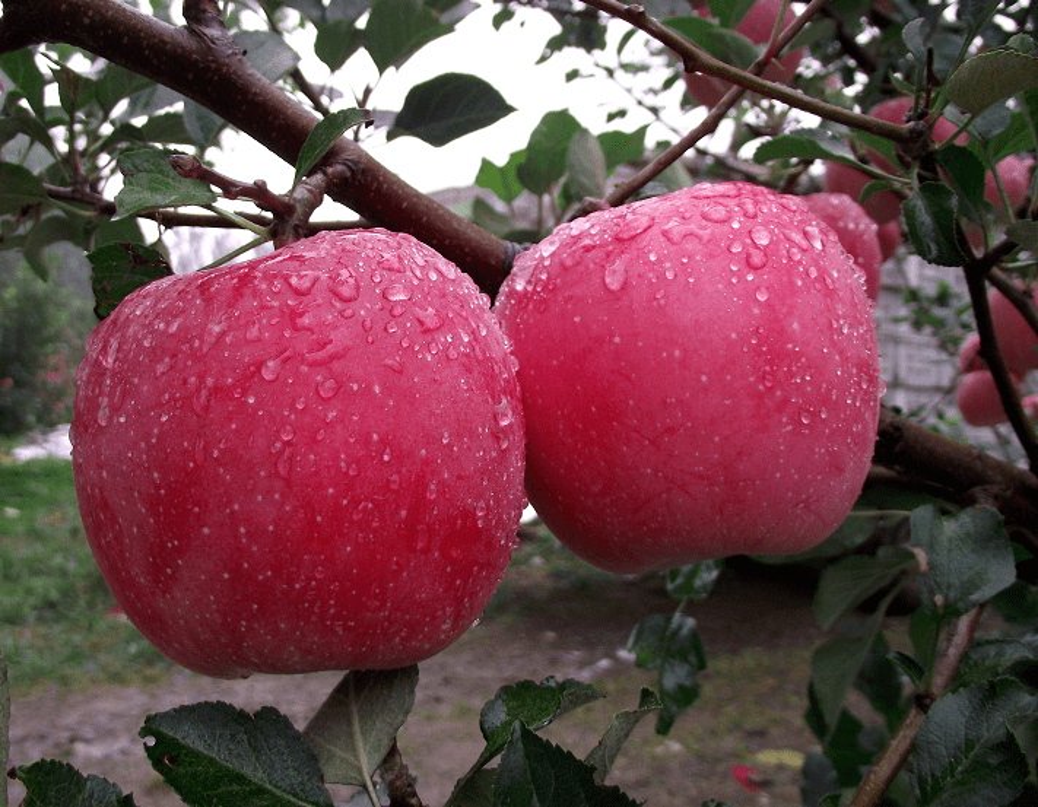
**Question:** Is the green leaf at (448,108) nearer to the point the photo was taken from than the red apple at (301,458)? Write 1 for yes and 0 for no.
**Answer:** 0

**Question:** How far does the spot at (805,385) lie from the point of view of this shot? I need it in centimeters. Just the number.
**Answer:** 23.4

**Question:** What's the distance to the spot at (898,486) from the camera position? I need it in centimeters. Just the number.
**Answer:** 35.3

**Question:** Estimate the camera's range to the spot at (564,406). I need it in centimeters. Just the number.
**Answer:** 24.0

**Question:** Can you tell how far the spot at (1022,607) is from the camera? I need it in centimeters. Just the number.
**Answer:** 37.8

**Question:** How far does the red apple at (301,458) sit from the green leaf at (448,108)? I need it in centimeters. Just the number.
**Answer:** 14.6

